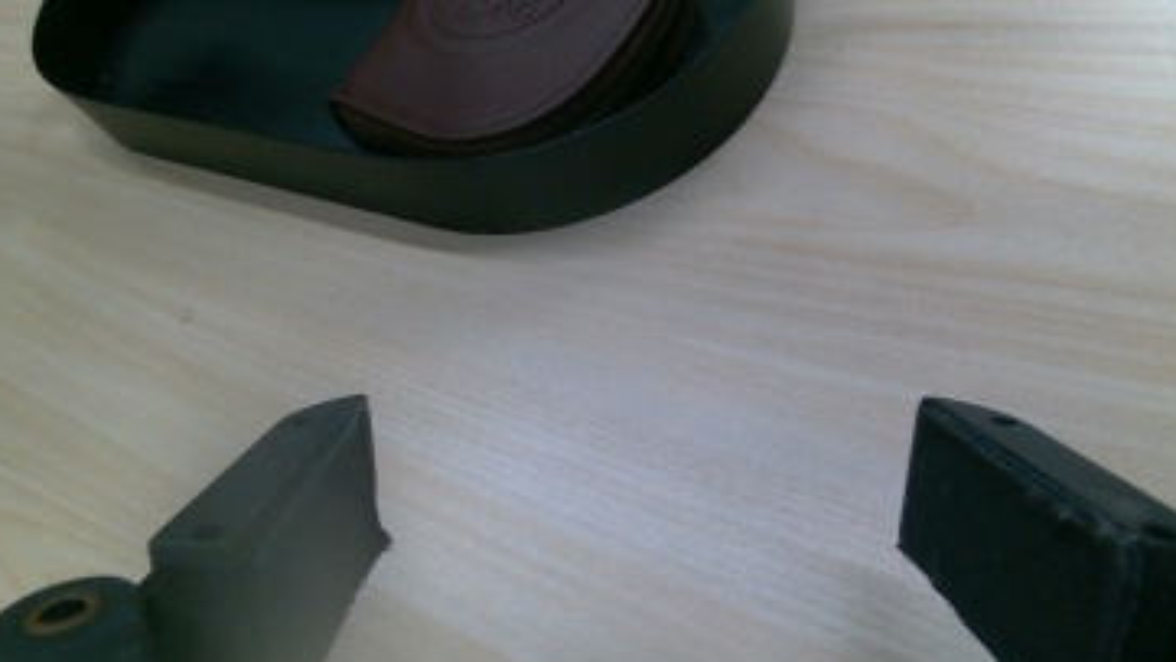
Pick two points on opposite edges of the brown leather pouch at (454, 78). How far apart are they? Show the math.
Actual size ≈ 8.9 cm
Endpoints: (346, 78), (656, 78)
Size in the image = 656 - 346 = 310 px
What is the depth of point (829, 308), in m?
0.163
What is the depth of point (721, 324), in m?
0.168
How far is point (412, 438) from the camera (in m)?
0.178
